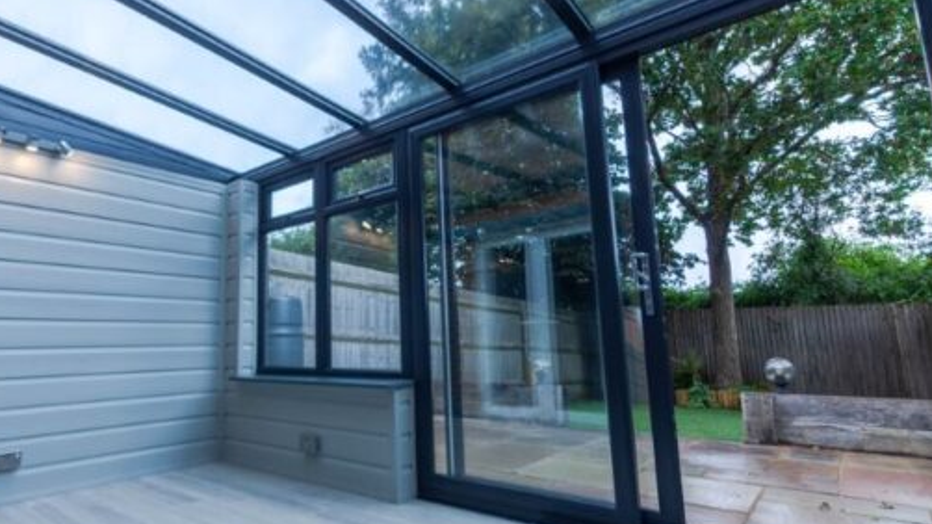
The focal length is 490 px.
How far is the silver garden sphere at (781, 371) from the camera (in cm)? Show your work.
Edges: (779, 356), (779, 390)
Actual size ≈ 29.9 cm
Apparent size = 390 - 356 = 34 px
Distance = focal length × actual size / apparent size = 490 × 29.9 / 34 = 430.9 cm
